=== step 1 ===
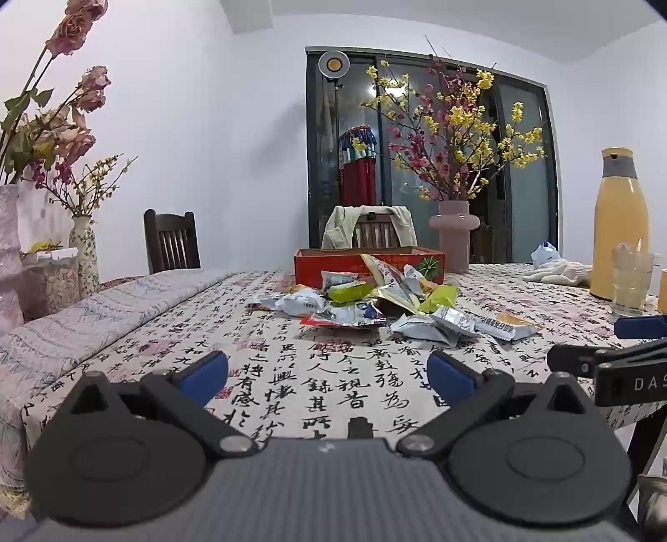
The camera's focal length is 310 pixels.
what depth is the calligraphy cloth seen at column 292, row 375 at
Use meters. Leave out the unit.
0.270
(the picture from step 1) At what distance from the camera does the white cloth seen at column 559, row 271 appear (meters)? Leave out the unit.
0.607
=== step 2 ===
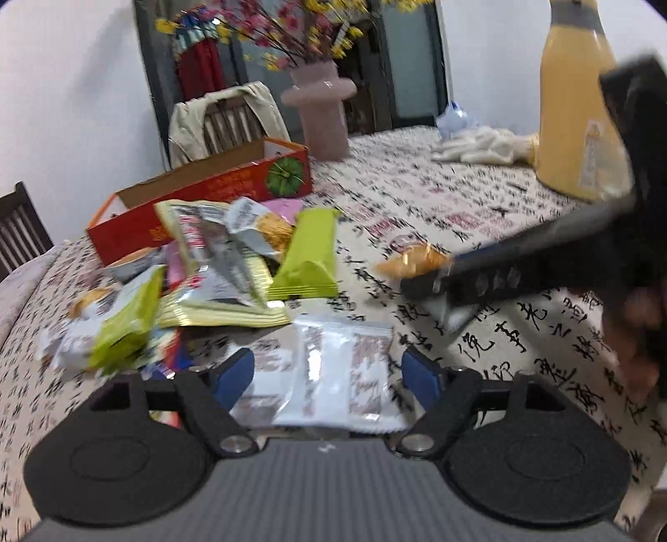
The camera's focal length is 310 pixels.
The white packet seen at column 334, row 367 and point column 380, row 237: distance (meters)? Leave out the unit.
0.176
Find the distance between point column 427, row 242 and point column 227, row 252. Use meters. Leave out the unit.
0.181
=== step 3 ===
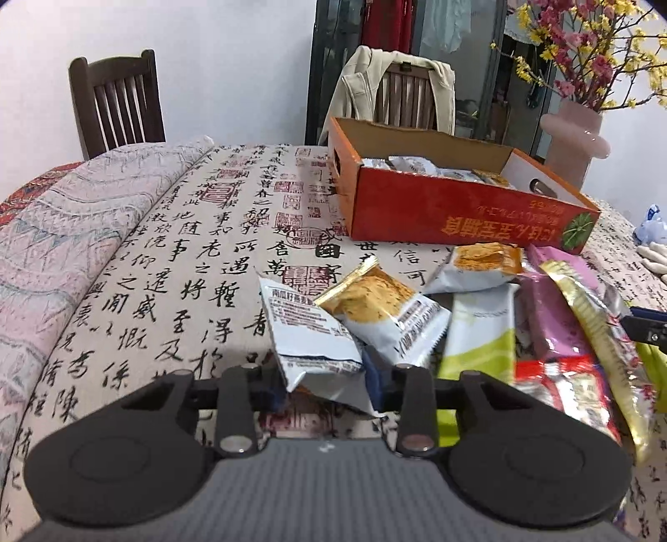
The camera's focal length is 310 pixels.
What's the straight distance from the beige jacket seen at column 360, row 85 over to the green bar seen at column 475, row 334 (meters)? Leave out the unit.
1.061
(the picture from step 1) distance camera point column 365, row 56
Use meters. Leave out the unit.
2.118
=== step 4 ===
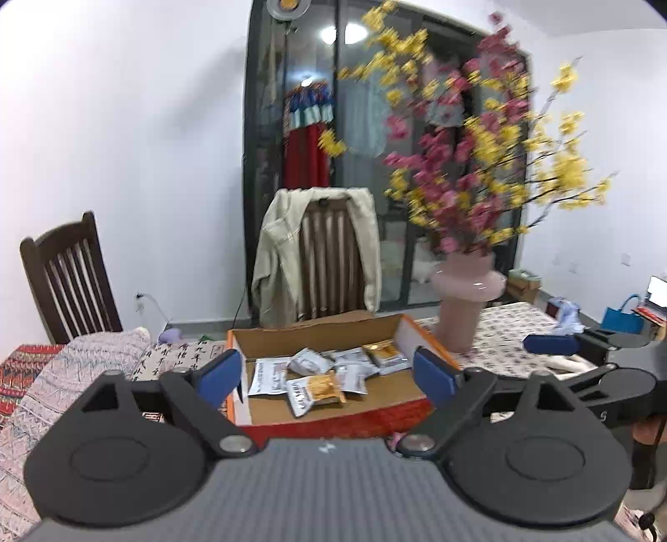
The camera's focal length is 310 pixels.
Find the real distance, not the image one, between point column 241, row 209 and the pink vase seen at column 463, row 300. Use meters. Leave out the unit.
1.486
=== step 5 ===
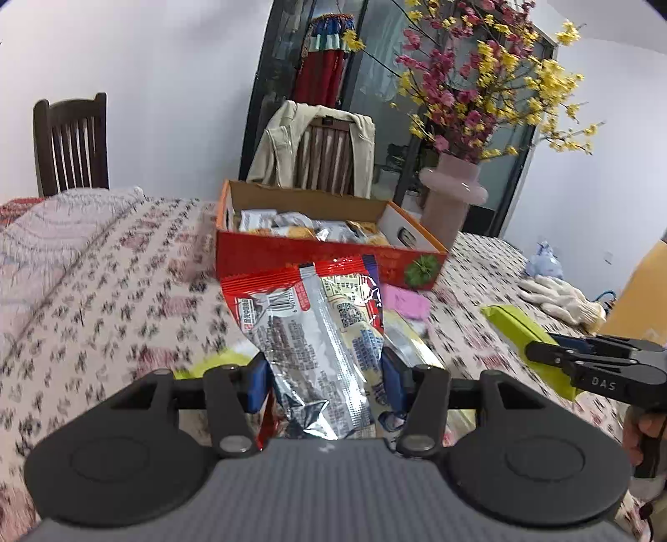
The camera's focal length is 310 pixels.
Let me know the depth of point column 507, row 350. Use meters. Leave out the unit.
0.379
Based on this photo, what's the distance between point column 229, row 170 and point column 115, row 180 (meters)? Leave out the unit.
0.718
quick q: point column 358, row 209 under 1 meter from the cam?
Yes
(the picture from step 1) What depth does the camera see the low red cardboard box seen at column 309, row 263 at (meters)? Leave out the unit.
0.639
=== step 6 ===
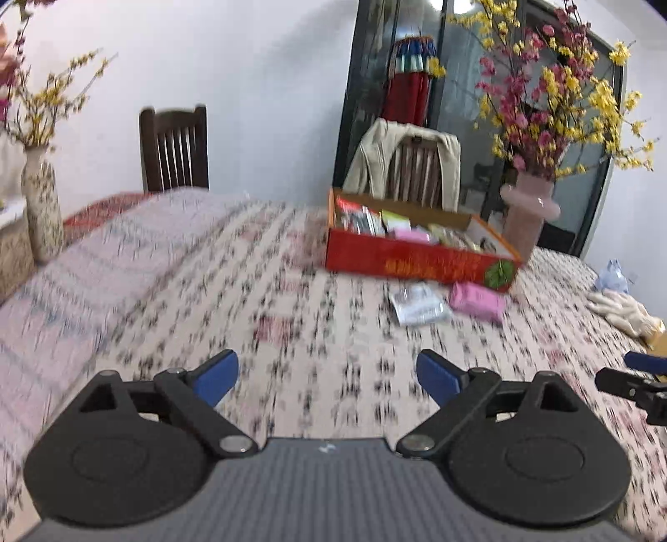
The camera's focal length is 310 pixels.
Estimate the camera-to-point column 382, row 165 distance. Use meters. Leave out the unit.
1.262
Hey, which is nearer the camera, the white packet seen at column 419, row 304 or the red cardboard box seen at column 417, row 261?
white packet
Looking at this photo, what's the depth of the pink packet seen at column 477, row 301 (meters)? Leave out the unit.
0.406
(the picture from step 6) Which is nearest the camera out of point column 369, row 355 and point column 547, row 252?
point column 369, row 355
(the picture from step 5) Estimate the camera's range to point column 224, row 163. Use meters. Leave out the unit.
1.708
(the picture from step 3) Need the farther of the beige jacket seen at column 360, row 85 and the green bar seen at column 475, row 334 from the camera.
beige jacket
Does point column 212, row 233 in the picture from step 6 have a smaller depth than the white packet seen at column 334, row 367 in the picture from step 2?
No
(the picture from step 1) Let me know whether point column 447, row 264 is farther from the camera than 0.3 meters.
Yes
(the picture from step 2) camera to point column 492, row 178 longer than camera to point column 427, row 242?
Yes
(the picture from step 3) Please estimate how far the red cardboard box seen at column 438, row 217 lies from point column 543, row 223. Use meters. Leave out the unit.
0.137
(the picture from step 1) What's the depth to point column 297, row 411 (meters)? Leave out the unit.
0.214
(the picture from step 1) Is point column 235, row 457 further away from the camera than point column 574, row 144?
No
